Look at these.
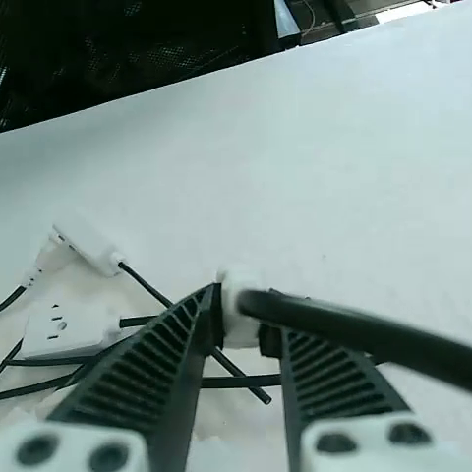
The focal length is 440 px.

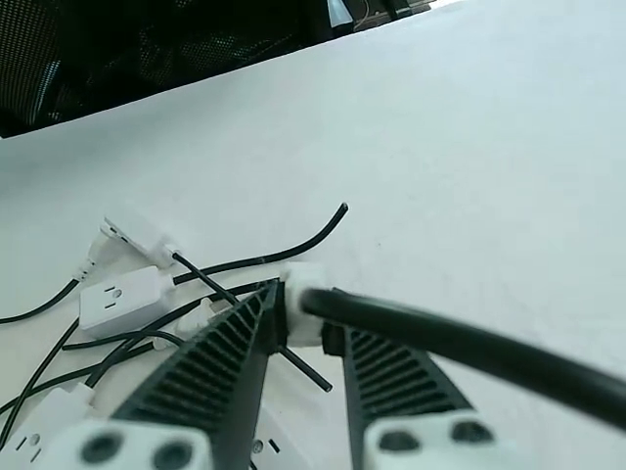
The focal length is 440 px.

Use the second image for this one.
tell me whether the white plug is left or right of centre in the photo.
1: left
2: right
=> 1
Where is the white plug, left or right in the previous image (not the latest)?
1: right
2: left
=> 2
